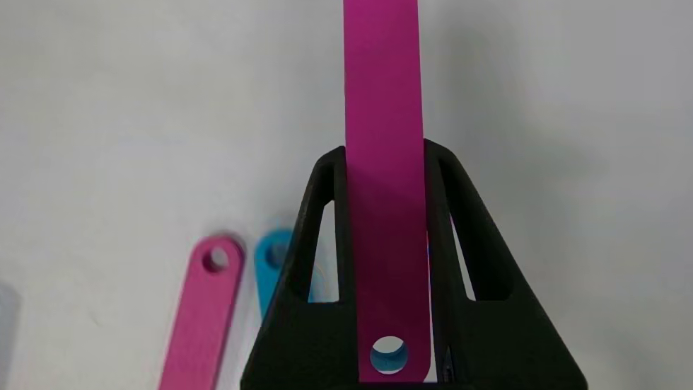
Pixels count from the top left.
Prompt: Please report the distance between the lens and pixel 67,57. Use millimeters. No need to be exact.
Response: 176 millimetres

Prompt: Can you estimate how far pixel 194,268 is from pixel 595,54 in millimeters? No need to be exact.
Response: 170 millimetres

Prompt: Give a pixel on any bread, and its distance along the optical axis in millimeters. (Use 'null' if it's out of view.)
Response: null

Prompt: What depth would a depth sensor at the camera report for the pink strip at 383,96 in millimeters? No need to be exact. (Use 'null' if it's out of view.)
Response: 120 millimetres

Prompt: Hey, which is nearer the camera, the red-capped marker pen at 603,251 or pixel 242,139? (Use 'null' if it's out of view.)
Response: null

